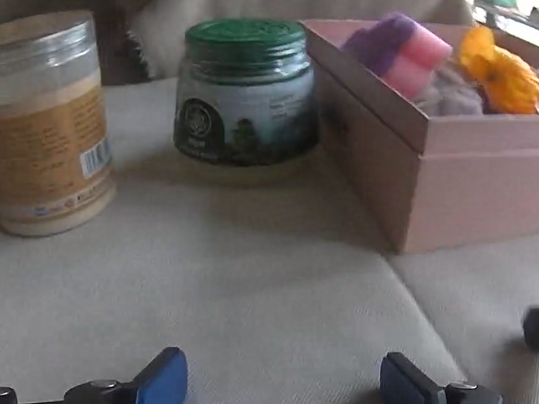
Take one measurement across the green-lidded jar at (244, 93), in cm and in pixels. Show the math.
True size ≈ 7.6 cm
Opposite edges: (176, 93), (314, 93)
Size in pixels = 314 - 176 = 138 px
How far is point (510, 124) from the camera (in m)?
0.196
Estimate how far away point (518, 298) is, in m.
0.209
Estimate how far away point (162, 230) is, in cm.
24.1
